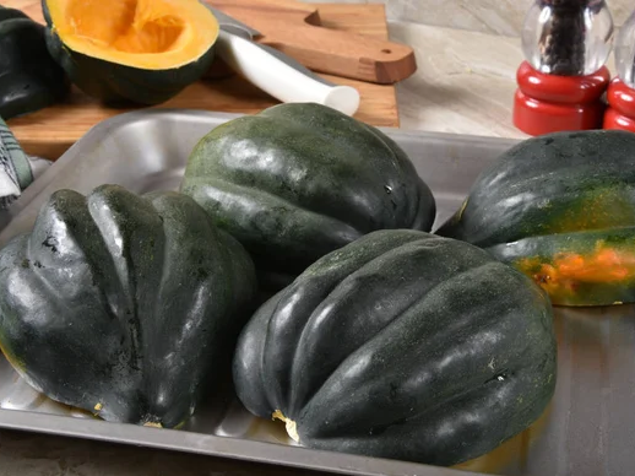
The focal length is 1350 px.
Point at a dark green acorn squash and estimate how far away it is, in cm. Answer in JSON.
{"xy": [402, 350], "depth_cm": 57.9}
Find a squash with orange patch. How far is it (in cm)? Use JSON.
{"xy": [586, 216], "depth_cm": 67.7}
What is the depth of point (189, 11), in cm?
91.2
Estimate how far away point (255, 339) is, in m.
0.62
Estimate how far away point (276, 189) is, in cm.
67.9
